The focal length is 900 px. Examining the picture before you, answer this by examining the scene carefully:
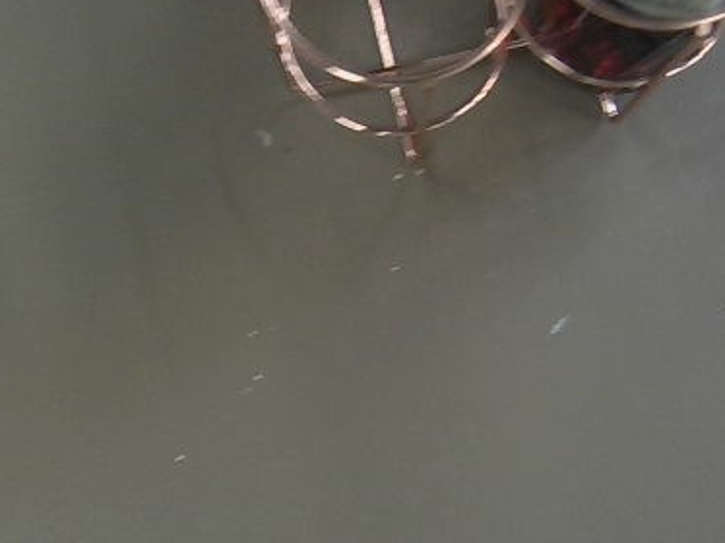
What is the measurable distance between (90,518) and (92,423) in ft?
0.132

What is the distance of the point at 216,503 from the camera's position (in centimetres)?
38.1

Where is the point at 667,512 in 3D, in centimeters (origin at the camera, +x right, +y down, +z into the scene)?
(12.9, 10.2, 37.8)

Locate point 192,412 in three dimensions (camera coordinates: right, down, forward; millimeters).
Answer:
(-73, 61, 387)

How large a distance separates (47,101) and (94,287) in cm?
8.6

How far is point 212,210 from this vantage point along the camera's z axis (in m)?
0.397

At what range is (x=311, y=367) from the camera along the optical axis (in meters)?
0.388

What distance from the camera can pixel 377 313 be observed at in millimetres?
390

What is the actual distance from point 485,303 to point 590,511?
0.098m

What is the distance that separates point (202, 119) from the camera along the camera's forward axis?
402 millimetres

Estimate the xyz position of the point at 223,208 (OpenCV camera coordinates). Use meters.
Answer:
(-0.061, -0.028, 0.397)

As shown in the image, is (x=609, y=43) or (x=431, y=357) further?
(x=431, y=357)

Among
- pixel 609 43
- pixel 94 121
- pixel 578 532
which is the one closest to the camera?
pixel 609 43

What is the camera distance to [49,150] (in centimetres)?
40.1

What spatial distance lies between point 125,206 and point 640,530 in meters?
0.262

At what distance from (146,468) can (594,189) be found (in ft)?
0.748

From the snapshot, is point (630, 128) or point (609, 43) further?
point (630, 128)

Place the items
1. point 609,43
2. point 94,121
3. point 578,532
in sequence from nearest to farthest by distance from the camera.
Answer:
point 609,43 → point 578,532 → point 94,121

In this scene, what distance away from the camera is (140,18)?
16.04 inches

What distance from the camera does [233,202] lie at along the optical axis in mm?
397

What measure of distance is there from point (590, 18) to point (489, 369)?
148 mm

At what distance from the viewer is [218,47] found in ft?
1.330

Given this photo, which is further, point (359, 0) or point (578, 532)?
point (359, 0)
